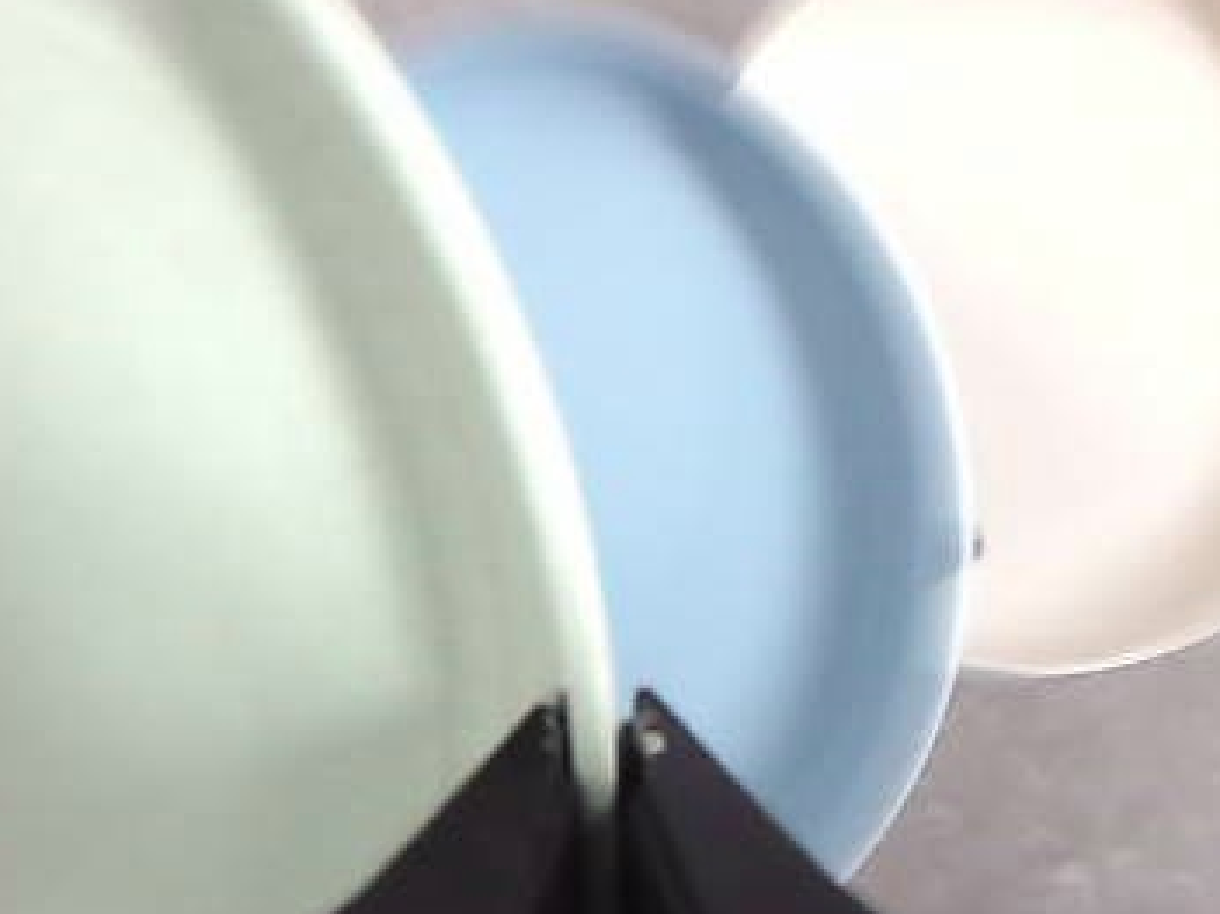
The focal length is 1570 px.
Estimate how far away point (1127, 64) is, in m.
0.420
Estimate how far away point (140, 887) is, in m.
0.173
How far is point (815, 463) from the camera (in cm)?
31.2
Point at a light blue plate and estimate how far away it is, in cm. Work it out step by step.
Position in the image: (738, 356)
Edges: (606, 22), (885, 823)
Span in pixels = √((885 - 606)² + (823 - 22)²) = 848 px
Actual span ≈ 16.7 cm
Distance from the camera = focal length · actual span / span in pixels = 1570 · 16.7 / 848 = 30.9 cm
